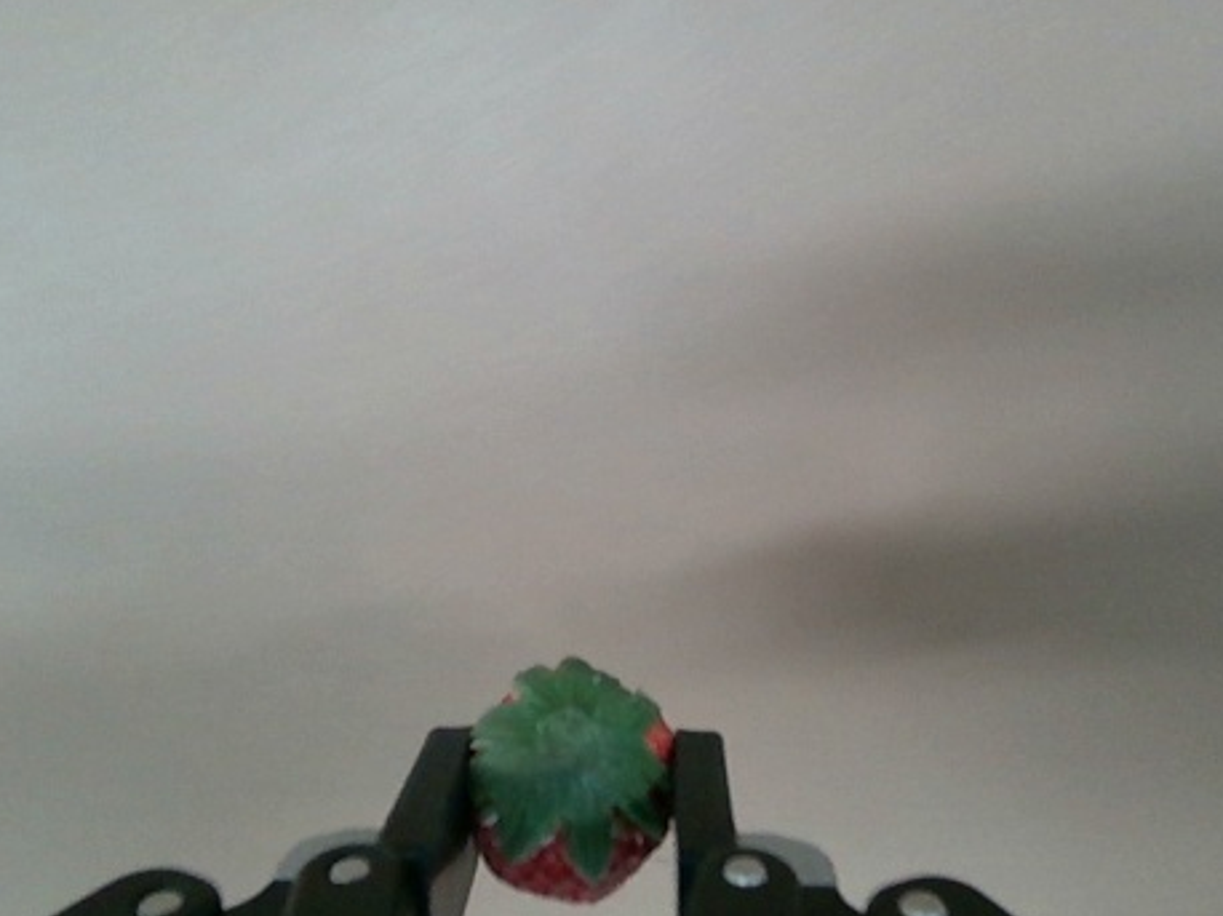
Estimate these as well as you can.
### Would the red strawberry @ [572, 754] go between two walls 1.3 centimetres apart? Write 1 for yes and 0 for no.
0

